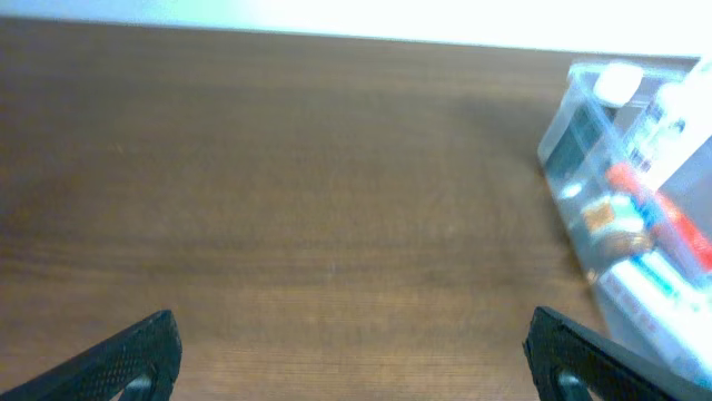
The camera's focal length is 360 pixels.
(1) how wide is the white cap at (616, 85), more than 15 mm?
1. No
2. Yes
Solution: 2. Yes
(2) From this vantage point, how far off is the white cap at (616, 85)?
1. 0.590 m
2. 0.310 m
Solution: 2. 0.310 m
